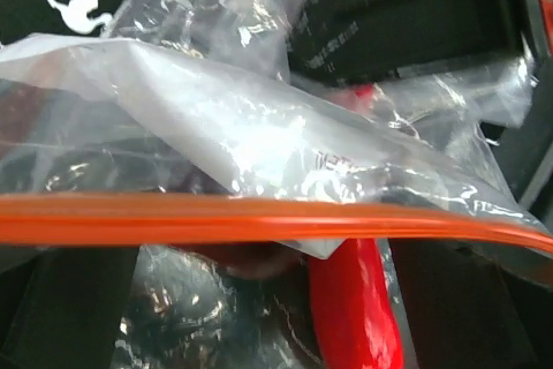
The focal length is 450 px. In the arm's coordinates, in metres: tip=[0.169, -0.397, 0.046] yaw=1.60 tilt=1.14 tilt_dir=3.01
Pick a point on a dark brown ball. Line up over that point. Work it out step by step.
Dark brown ball: pixel (245, 258)
Where the gripper would land: (237, 209)
Gap right in the picture ≈ 0.003 m
Gap up in the picture ≈ -0.019 m
Picture right, in the arm's axes = (cos(yaw), sin(yaw)) = (cos(1.60), sin(1.60)) = (-0.029, 1.000)
Picture up, in the arm's axes = (-sin(yaw), cos(yaw)) = (-1.000, -0.029)
Move = gap right · picture right + gap up · picture up = 0.003 · (-0.029, 1.000) + (-0.019) · (-1.000, -0.029) = (0.019, 0.004) m
Target = tip + move = (0.169, -0.397) + (0.019, 0.004) = (0.188, -0.393) m
Distance to move = √(0.019² + 0.004²) = 0.019 m
Lined up before the move (within 0.02 m)? 0.019 < 0.02, so yes
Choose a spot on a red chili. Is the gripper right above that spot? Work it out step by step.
Red chili: pixel (355, 319)
Where the gripper would land: (237, 209)
Gap right in the picture ≈ 0.040 m
Gap up in the picture ≈ -0.040 m
Picture right, in the arm's axes = (cos(yaw), sin(yaw)) = (cos(1.60), sin(1.60)) = (-0.029, 1.000)
Picture up, in the arm's axes = (-sin(yaw), cos(yaw)) = (-1.000, -0.029)
Move = gap right · picture right + gap up · picture up = 0.040 · (-0.029, 1.000) + (-0.040) · (-1.000, -0.029) = (0.039, 0.041) m
Target = tip + move = (0.169, -0.397) + (0.039, 0.041) = (0.208, -0.356) m
Distance to move = √(0.039² + 0.041²) = 0.057 m
Lined up (within 0.02 m)? 0.057 ≥ 0.02, so no
